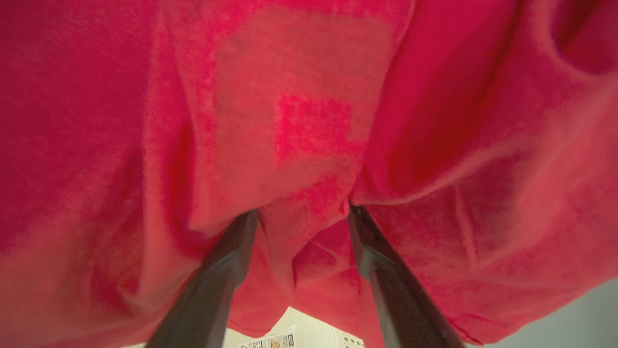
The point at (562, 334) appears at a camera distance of 383 millimeters.
